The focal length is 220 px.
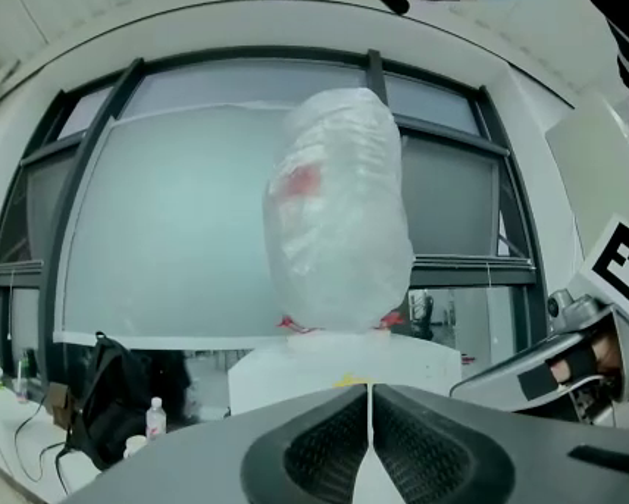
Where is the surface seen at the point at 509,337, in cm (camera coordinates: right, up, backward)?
(129.7, -56.4, -105.4)

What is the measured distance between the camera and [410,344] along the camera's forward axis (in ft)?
0.858

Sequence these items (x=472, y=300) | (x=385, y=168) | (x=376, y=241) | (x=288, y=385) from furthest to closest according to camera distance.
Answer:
1. (x=472, y=300)
2. (x=385, y=168)
3. (x=376, y=241)
4. (x=288, y=385)

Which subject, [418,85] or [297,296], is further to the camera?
[418,85]

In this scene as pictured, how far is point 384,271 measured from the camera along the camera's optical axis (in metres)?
0.297

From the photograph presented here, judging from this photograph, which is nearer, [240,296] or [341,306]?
[341,306]

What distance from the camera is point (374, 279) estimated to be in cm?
29.2

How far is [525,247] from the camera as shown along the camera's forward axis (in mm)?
987

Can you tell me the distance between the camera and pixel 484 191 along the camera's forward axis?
116.6 cm

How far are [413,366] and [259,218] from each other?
0.947m

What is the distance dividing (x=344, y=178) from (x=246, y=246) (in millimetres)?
775

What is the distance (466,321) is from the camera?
3.914 ft

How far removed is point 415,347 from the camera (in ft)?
0.832

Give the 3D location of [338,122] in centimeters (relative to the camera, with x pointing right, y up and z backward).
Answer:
(3.5, 23.0, -37.1)

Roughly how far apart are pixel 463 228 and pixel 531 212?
0.527m

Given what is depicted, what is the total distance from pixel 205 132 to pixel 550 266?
2.151m

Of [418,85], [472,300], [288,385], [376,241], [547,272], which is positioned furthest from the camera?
[418,85]

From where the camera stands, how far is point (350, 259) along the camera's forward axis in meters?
0.284

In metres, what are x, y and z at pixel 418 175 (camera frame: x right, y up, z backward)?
(0.569, 0.453, -1.147)

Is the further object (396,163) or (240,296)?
(240,296)

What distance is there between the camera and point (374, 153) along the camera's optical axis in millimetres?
365

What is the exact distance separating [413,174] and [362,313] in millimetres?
1102

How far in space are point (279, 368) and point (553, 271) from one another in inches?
59.58
